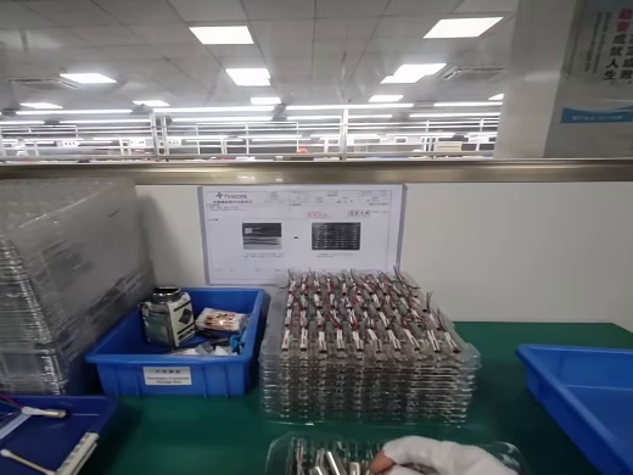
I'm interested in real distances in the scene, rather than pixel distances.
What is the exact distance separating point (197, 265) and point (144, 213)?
139 millimetres

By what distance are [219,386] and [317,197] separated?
363 millimetres

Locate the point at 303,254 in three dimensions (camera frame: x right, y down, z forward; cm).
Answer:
(-2.3, 3.6, 61.5)

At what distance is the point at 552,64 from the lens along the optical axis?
2.400m

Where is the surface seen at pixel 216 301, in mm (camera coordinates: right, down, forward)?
(-170, 143, 630)

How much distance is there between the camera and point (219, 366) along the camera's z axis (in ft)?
1.330

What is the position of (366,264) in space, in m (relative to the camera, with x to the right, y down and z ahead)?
(0.077, 0.058, 0.622)

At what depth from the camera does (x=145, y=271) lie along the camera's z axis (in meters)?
0.568

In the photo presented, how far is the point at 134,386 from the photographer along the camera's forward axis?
1.338ft

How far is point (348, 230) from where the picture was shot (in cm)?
60.7

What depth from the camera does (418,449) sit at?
0.243 metres

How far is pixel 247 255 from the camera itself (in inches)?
24.13

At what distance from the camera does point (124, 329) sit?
496 millimetres

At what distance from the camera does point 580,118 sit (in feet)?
8.532

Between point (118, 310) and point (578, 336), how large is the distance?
670mm
